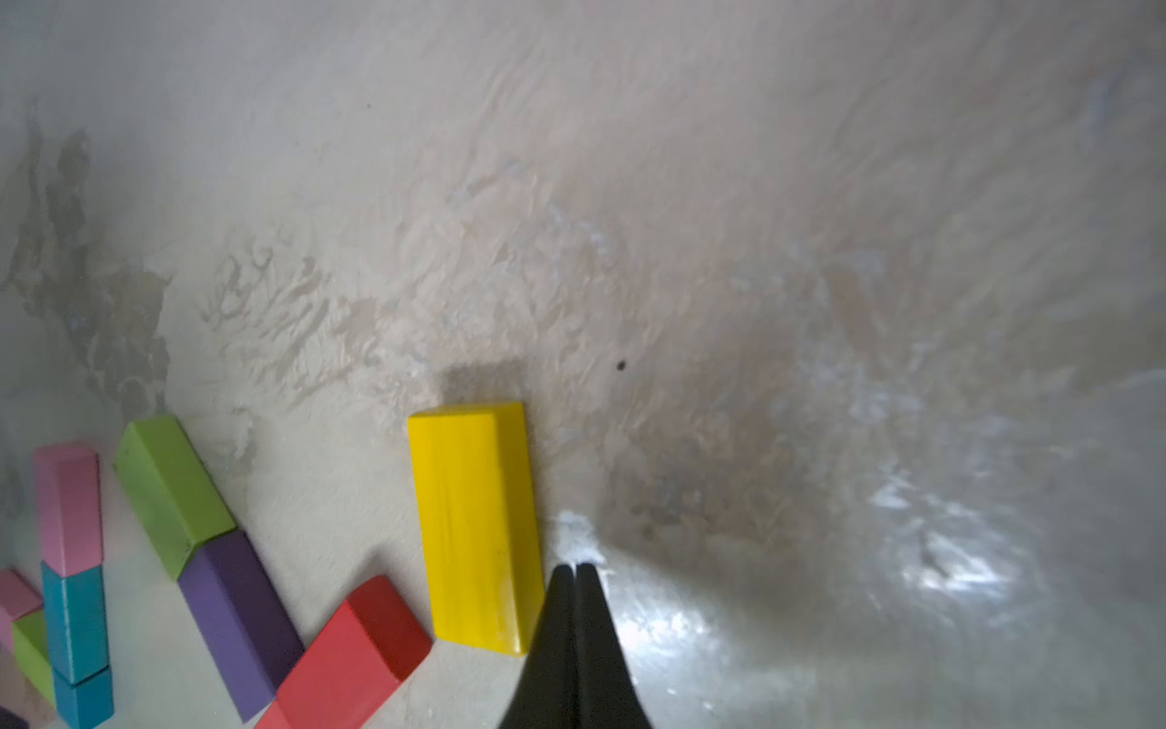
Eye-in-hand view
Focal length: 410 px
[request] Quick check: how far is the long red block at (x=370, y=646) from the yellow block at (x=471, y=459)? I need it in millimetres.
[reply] 72
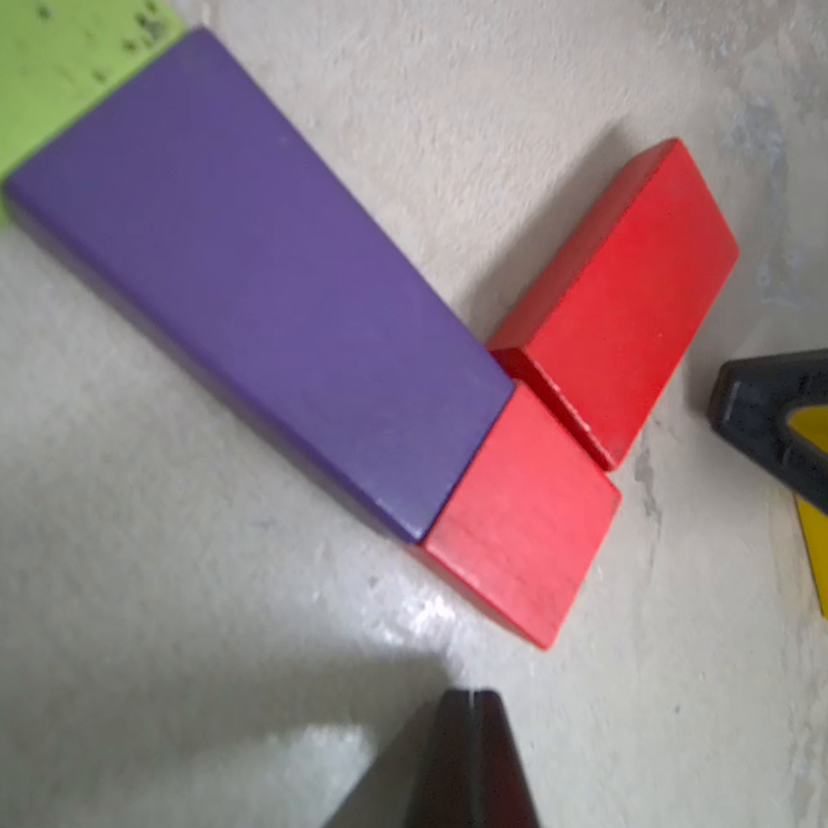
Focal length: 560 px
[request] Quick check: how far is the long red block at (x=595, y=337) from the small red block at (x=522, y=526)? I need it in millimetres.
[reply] 34
